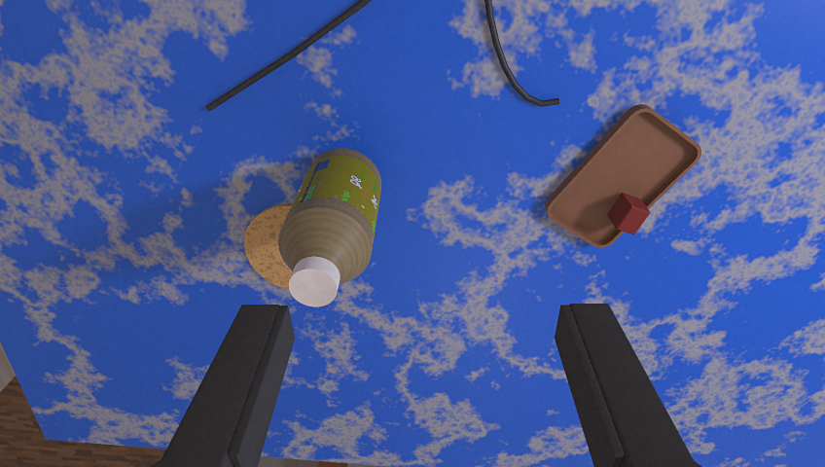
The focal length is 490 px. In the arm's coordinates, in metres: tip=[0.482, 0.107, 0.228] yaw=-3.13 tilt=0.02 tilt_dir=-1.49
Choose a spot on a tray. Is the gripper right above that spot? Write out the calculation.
Tray: at (620, 167)
Spot straight below the gripper: (422, 55)
Gap right in the picture ≈ 0.165 m
Gap up in the picture ≈ -0.093 m
Picture right, in the arm's axes = (cos(yaw), sin(yaw)) = (cos(-3.13), sin(-3.13)) = (-1.000, -0.012)
Picture up, in the arm's axes = (-sin(yaw), cos(yaw)) = (0.012, -1.000)
Move = gap right × picture right + gap up × picture up = 0.165 × (-1.000, -0.012) + (-0.093) × (0.012, -1.000) = (-0.166, 0.091) m
New position = tip + move = (0.482, 0.107) + (-0.166, 0.091) = (0.316, 0.198) m
Distance to move = √((-0.166)² + 0.091²) = 0.189 m
Lined up (within 0.02 m)? 0.189 ≥ 0.02, so no
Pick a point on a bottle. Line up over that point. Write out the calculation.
Bottle: at (331, 225)
Spot straight below the gripper: (422, 55)
Gap right in the picture ≈ -0.060 m
Gap up in the picture ≈ -0.082 m
Picture right, in the arm's axes = (cos(yaw), sin(yaw)) = (cos(-3.13), sin(-3.13)) = (-1.000, -0.012)
Picture up, in the arm's axes = (-sin(yaw), cos(yaw)) = (0.012, -1.000)
Move = gap right × picture right + gap up × picture up = -0.060 × (-1.000, -0.012) + (-0.082) × (0.012, -1.000) = (0.059, 0.083) m
New position = tip + move = (0.482, 0.107) + (0.059, 0.083) = (0.541, 0.190) m
Distance to move = √(0.059² + 0.083²) = 0.102 m
Lined up before moving (within 0.02 m)? 0.102 ≥ 0.02, so no
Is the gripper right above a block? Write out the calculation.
Block: at (627, 213)
Spot straight below the gripper: (422, 55)
Gap right in the picture ≈ 0.169 m
Gap up in the picture ≈ -0.122 m
Picture right, in the arm's axes = (cos(yaw), sin(yaw)) = (cos(-3.13), sin(-3.13)) = (-1.000, -0.012)
Picture up, in the arm's axes = (-sin(yaw), cos(yaw)) = (0.012, -1.000)
Move = gap right × picture right + gap up × picture up = 0.169 × (-1.000, -0.012) + (-0.122) × (0.012, -1.000) = (-0.170, 0.120) m
New position = tip + move = (0.482, 0.107) + (-0.170, 0.120) = (0.312, 0.227) m
Distance to move = √((-0.170)² + 0.120²) = 0.208 m
Lined up (within 0.02 m)? 0.208 ≥ 0.02, so no
